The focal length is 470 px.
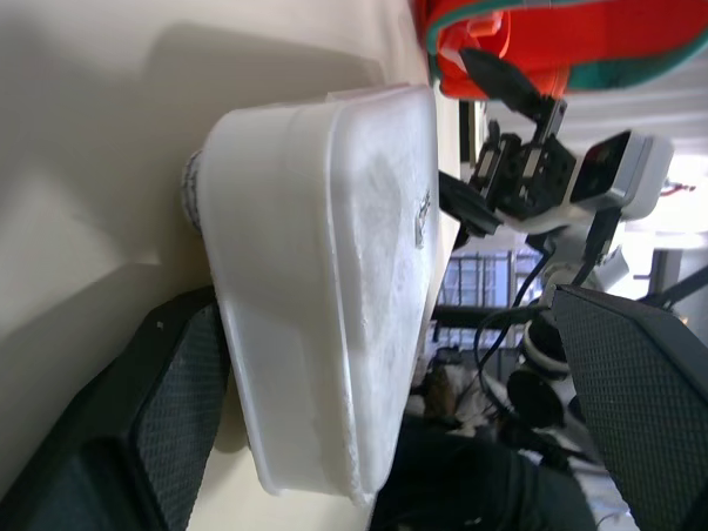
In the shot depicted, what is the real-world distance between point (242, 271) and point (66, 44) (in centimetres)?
4.0

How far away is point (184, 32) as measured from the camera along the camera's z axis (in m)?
0.084

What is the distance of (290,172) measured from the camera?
6.6cm

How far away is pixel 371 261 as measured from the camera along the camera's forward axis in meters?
0.078

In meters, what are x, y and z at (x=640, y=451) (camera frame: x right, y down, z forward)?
(0.043, 0.028, 0.068)

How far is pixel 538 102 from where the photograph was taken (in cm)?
31.2

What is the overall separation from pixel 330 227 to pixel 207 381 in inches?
1.31

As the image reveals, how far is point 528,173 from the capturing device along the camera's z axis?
0.299m

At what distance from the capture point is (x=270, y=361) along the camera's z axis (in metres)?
0.076

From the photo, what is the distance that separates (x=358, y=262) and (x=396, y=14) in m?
0.228

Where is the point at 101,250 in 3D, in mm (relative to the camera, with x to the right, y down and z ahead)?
(-40, -2, 73)

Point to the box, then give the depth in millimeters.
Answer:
(325, 275), 69 millimeters

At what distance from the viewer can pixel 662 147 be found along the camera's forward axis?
0.251 metres

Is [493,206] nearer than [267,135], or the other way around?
[267,135]

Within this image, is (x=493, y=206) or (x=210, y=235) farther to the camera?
(x=493, y=206)

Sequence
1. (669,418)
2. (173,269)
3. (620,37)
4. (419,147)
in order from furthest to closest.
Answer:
(620,37), (419,147), (173,269), (669,418)

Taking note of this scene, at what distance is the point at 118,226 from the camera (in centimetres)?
7.6

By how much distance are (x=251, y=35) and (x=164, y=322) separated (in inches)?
2.70
